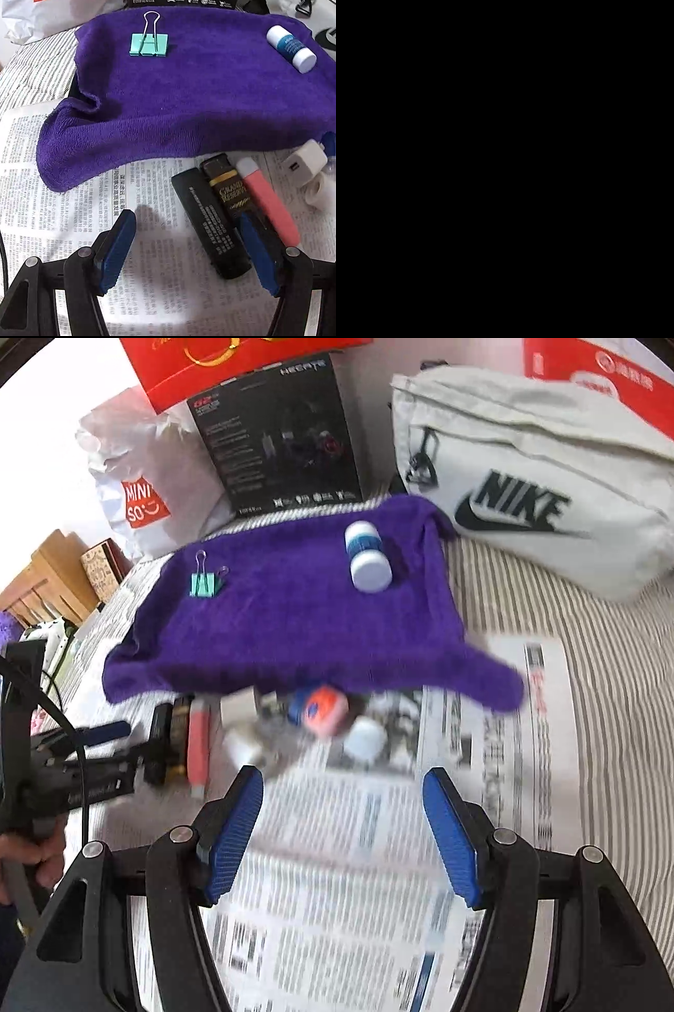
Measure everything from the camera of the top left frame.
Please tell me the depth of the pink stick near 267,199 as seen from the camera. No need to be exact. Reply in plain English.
Roughly 13 centimetres.
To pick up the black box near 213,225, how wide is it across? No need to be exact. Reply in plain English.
2 centimetres, roughly.
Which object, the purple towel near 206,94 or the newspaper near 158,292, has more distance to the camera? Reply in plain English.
Looks like the purple towel.
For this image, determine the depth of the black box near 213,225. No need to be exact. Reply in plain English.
The depth is 12 centimetres.
